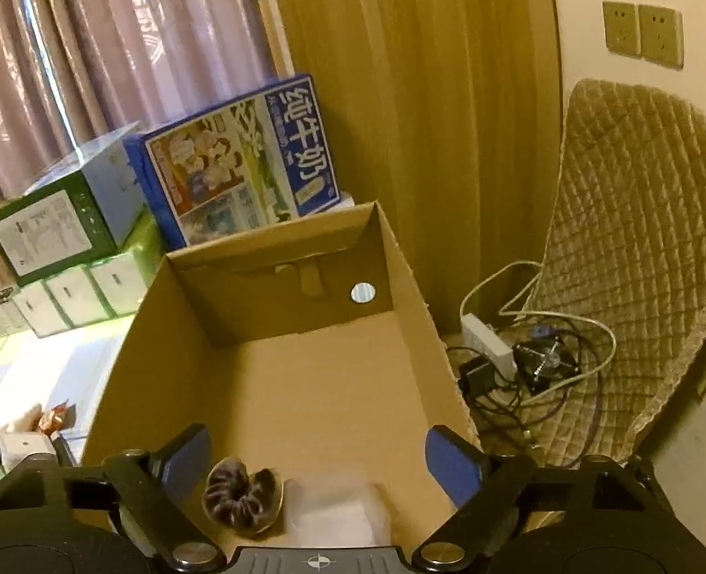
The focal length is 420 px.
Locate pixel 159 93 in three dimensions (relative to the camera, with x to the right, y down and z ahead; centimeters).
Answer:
(-65.2, -69.1, 125.1)

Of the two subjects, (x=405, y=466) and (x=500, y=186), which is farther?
(x=500, y=186)

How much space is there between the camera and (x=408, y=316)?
340mm

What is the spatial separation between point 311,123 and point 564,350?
1.983ft

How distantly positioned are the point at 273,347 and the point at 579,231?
0.568m

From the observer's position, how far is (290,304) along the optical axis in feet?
1.402

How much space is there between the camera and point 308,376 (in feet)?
1.304

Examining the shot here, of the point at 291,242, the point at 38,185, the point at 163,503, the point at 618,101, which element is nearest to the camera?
the point at 163,503

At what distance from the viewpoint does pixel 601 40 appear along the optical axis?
1.741ft

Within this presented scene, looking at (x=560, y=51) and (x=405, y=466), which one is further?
(x=560, y=51)

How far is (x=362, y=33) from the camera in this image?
0.598 meters

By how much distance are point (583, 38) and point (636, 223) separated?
1.149ft

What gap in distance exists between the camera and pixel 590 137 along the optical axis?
0.585 m

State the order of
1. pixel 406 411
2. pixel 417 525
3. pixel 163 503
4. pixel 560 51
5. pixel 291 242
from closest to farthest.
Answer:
pixel 163 503
pixel 417 525
pixel 406 411
pixel 291 242
pixel 560 51

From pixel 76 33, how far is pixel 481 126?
4.513 ft

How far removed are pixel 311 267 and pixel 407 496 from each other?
22.7 centimetres

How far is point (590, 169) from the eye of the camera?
61.1 cm

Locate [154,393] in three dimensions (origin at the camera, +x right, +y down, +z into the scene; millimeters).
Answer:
(-156, 82, 299)

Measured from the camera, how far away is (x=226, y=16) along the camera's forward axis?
117.8 cm

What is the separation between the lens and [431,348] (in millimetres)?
254

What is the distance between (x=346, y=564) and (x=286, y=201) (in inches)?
23.83

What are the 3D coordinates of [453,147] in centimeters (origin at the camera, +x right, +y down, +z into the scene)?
(18.7, -26.0, 73.6)

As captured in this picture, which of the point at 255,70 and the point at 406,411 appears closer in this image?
the point at 406,411
